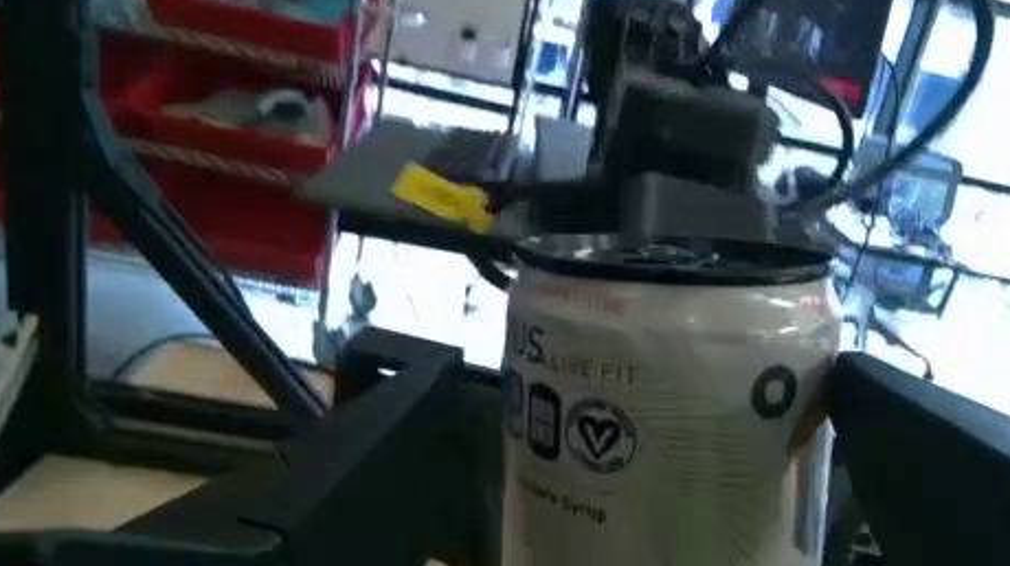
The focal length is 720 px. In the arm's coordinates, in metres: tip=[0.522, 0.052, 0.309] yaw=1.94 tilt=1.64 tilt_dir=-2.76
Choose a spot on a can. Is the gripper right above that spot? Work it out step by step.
Can: pixel (670, 349)
Where the gripper would land: (655, 383)
Offset right in the picture ≈ -0.002 m
Offset up in the picture ≈ -0.013 m, ignoring height (the point only appears above the landing spot because of the viewpoint)
Picture right, in the arm's axes = (cos(yaw), sin(yaw)) = (cos(1.94), sin(1.94)) = (-0.361, 0.933)
Picture up, in the arm's axes = (-sin(yaw), cos(yaw)) = (-0.933, -0.361)
Move = offset right × picture right + offset up × picture up = -0.002 × (-0.361, 0.933) + (-0.013) × (-0.933, -0.361) = (0.013, 0.003) m
New position = tip + move = (0.522, 0.052) + (0.013, 0.003) = (0.535, 0.055) m
Distance to move = √(0.013² + 0.003²) = 0.013 m
Lined up (within 0.02 m)? 0.013 < 0.02, so yes
